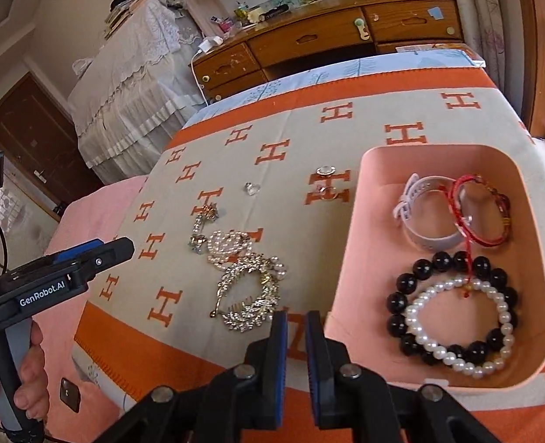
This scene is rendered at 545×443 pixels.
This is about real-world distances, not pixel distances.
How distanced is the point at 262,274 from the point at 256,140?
9.36 inches

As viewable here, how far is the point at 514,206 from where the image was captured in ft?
0.455

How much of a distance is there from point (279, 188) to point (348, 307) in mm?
176

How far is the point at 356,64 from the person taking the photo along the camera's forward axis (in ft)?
1.456

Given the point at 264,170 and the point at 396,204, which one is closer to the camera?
the point at 396,204

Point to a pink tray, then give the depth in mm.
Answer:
(355, 227), 174 mm

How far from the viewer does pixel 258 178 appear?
0.335 m

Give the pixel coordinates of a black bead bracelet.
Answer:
(407, 284)

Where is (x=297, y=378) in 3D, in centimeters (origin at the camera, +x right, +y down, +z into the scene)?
(1.7, 11.3, 16.9)

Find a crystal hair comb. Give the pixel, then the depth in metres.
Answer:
(250, 293), 0.236 metres

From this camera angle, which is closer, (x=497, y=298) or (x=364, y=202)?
(x=497, y=298)

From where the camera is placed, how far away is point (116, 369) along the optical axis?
0.858 ft

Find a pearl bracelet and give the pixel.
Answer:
(459, 323)

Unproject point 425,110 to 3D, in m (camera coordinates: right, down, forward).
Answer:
(0.187, -0.145, 0.275)

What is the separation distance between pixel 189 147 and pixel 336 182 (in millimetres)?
371

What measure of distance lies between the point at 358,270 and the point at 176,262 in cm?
22.8

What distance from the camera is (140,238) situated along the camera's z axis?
1.327 ft

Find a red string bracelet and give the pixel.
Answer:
(479, 214)

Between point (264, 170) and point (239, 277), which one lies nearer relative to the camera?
point (239, 277)

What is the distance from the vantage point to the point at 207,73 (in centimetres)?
113.1

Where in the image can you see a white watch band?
(420, 214)

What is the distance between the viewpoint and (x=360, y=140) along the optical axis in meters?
0.292

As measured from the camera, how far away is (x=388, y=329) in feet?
0.492
